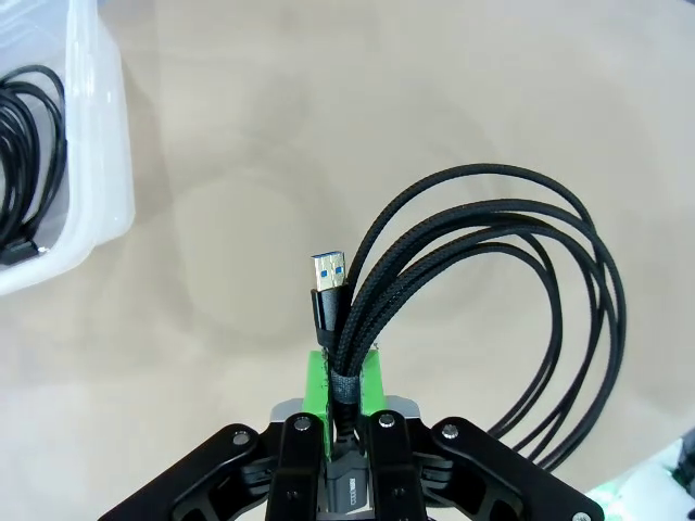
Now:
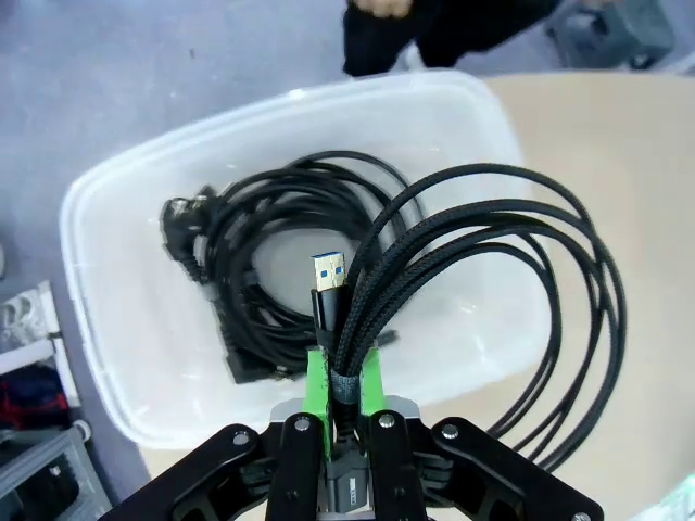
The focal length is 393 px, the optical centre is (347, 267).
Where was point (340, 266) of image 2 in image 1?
moved
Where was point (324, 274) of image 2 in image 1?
moved
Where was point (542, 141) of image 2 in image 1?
[255, 26]
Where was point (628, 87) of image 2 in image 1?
out of view
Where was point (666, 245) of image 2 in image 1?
[475, 159]
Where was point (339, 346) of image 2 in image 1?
on the gripper
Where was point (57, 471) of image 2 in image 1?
out of view
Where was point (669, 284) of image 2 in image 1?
hidden
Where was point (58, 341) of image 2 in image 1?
out of view
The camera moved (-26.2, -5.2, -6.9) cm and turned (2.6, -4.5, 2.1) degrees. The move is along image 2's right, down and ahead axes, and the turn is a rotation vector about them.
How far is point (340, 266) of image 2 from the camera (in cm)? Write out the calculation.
Same point in image 1: it moved, so can't triangulate
Depth: about 13.8 cm
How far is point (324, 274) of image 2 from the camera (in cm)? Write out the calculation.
Same point in image 1: it moved, so can't triangulate
Depth: about 13.7 cm
